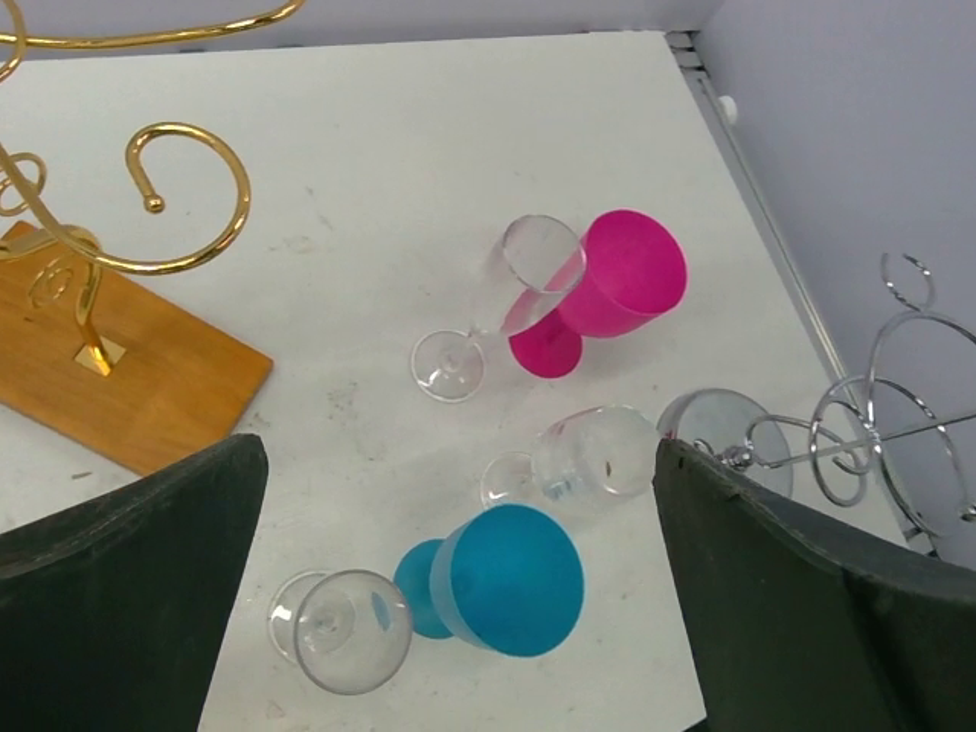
Q1. Checking alignment with the blue cup: does the arm go left or right?
(1) left
(2) right
A1. 2

Q2. Please estimate how far the blue cup lies ahead of the gripper tips along its pointing axis.
(1) 1.9cm
(2) 6.5cm
(3) 4.4cm
(4) 2.9cm
A2. 2

